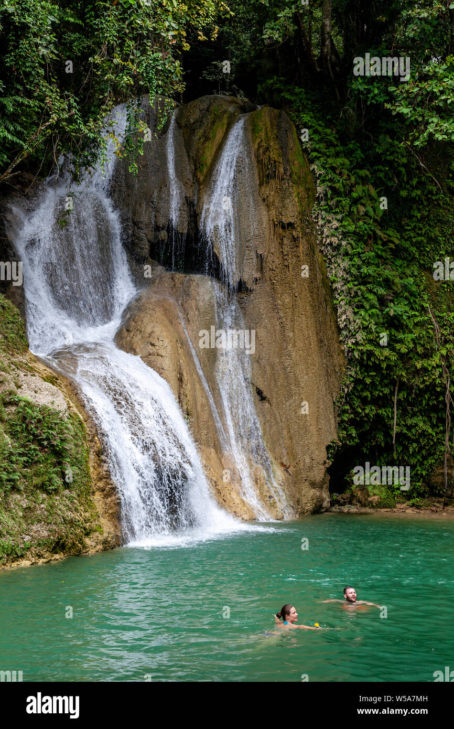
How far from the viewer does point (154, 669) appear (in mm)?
5887

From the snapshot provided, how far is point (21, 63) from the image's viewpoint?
44.0 ft

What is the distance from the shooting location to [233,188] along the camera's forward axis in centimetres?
1786

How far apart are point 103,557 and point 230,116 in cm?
1380

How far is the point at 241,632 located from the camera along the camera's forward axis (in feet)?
22.8

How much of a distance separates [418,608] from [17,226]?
47.0 feet

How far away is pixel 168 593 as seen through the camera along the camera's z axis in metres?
8.42

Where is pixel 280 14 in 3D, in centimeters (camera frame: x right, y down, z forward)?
(157, -1024, 1891)

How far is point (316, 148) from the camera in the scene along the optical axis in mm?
18547

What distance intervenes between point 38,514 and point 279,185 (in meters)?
11.3

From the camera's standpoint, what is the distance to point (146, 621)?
288 inches

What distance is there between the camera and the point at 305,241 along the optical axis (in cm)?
1750

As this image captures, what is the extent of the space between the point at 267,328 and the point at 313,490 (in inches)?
171

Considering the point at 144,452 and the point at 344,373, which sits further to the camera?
the point at 344,373

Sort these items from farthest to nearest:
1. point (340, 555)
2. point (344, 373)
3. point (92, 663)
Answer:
point (344, 373) > point (340, 555) > point (92, 663)

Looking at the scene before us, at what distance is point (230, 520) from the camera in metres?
13.8

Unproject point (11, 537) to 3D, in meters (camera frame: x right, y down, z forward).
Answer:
(-3.30, 2.65, 9.87)

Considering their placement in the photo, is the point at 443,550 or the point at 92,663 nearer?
the point at 92,663

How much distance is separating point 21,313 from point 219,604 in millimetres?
10321

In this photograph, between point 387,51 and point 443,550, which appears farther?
point 387,51

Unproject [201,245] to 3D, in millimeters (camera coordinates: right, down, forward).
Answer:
(-708, -3307, 17969)

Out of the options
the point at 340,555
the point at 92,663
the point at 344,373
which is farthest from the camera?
the point at 344,373

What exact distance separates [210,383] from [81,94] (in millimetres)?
8348
